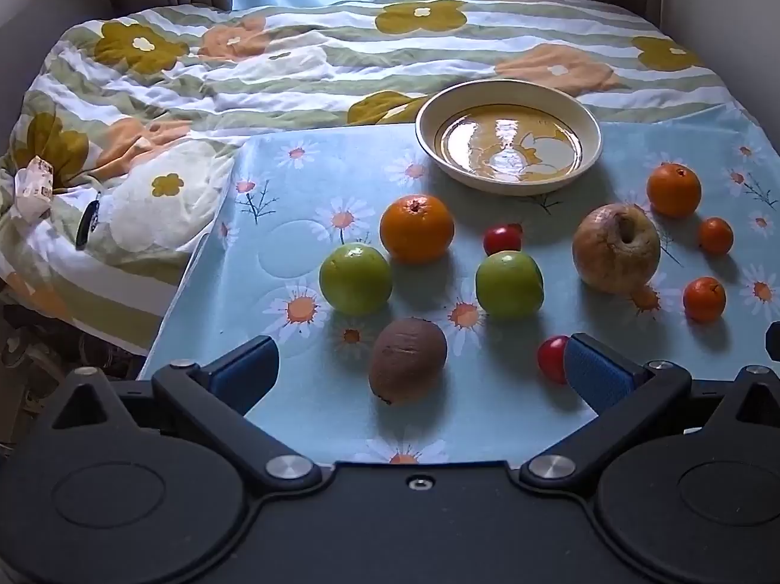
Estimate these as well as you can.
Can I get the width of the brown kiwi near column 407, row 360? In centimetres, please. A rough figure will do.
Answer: Approx. 5 centimetres
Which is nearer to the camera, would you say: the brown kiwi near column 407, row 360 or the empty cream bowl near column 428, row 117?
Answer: The brown kiwi
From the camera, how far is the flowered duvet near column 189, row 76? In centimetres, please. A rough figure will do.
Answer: Approx. 106 centimetres
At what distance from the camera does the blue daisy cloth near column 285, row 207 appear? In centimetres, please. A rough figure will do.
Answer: Approx. 44 centimetres
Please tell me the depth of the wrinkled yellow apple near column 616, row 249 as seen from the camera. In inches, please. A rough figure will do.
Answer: Approx. 12 inches
